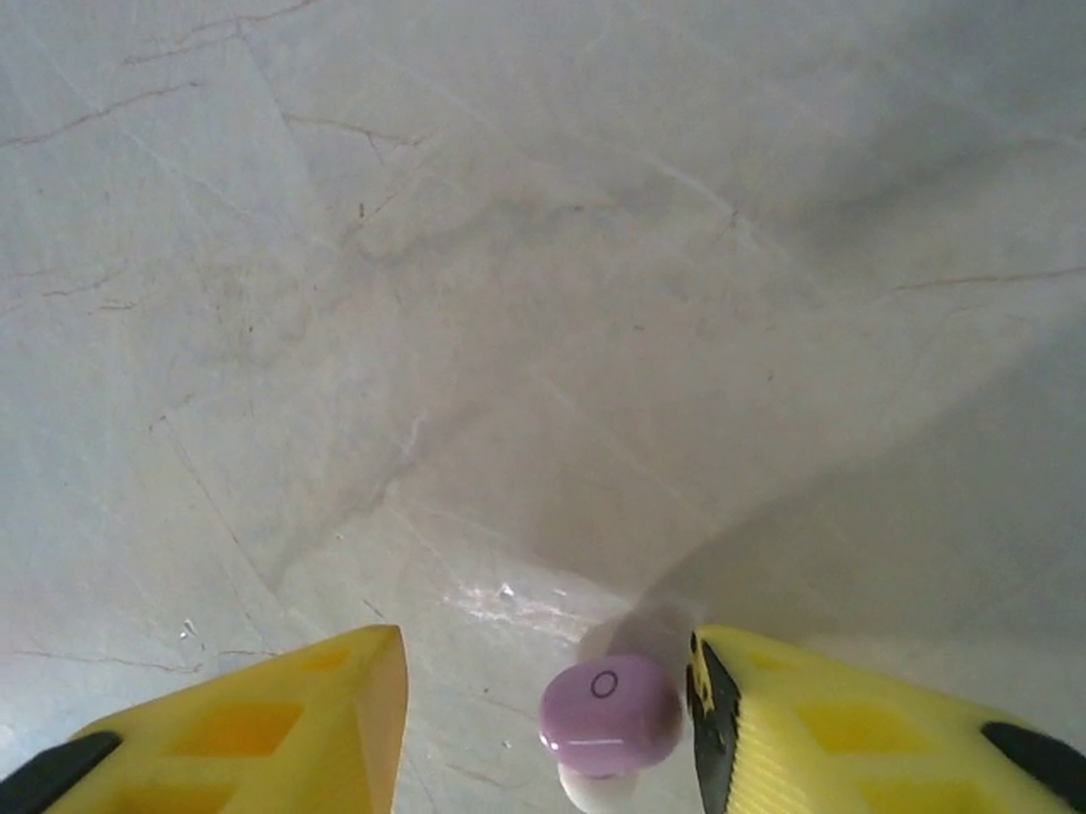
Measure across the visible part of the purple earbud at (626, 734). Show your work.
True span ≈ 2.1 cm
Edges: (540, 734), (681, 734)
Span in the image = 681 - 540 = 141 px
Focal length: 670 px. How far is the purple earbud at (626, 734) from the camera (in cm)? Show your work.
Distance from the camera = focal length · true span / span in the image = 670 · 2.1 / 141 = 10.0 cm
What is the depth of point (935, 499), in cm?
8.1
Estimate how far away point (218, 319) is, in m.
0.125
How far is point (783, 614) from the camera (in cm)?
9.2
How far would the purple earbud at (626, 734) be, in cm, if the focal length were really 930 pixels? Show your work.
Distance from the camera = focal length · true span / span in the image = 930 · 2.1 / 141 = 13.9 cm
